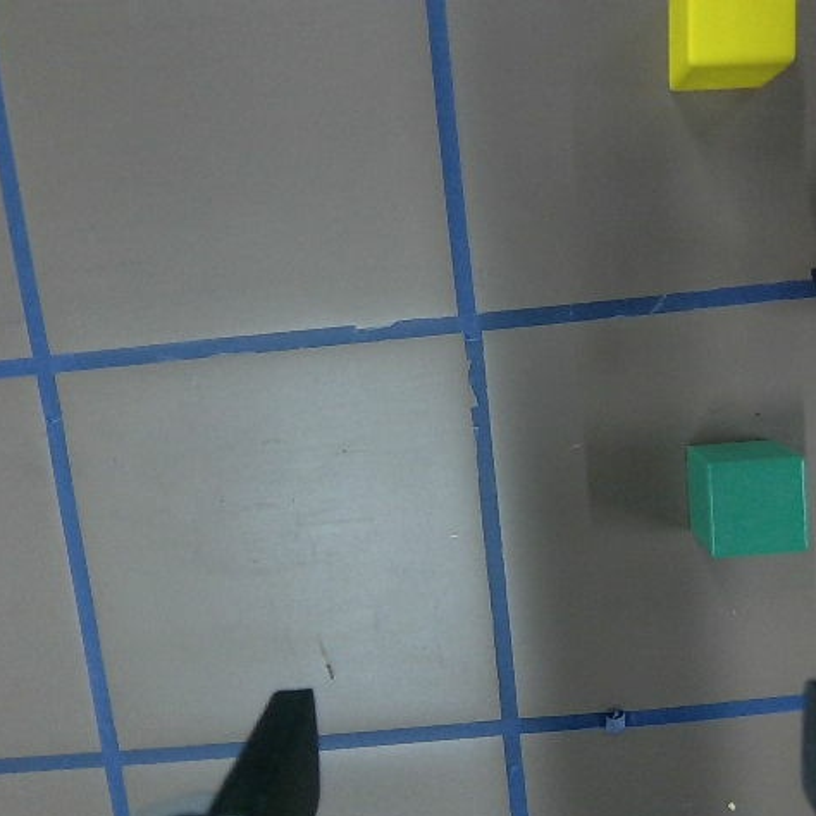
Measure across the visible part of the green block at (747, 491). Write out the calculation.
True size ≈ 5.8 cm
Edge pixels: (744, 443), (752, 555)
Size in the image = sqrt((752 - 744)^2 + (555 - 443)^2) = 112 px
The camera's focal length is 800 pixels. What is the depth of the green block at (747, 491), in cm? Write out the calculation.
Distance = focal length * true size / size in the image = 800 * 5.8 / 112 = 41.4 cm
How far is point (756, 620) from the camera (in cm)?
45.9
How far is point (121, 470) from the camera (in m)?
0.452
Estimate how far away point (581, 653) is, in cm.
46.4
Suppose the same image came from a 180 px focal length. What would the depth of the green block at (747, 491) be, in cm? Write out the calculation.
Distance = focal length * true size / size in the image = 180 * 5.8 / 112 = 9.3 cm
